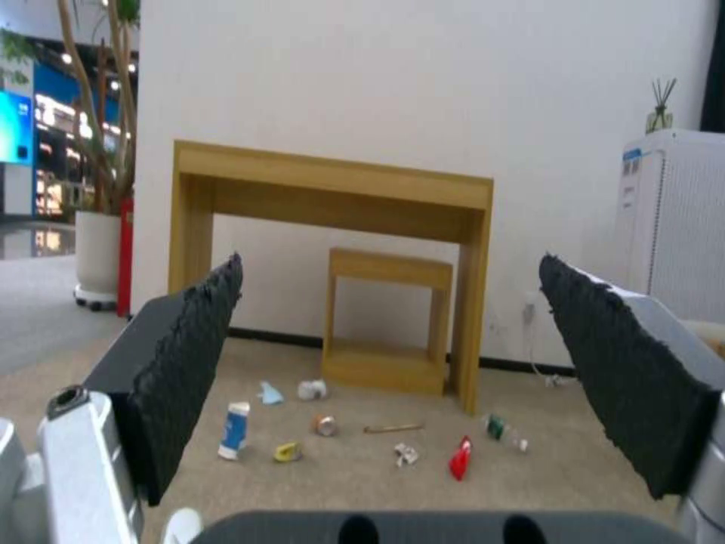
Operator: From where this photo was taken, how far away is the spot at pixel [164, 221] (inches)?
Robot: Close to 84.7 in.
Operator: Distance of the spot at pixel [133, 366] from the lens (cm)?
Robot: It's 6.9 cm away.
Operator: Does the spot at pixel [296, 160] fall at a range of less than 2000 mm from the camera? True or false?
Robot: true
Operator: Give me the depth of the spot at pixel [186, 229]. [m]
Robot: I'd estimate 1.609 m.
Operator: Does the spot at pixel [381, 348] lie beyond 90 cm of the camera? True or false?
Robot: true
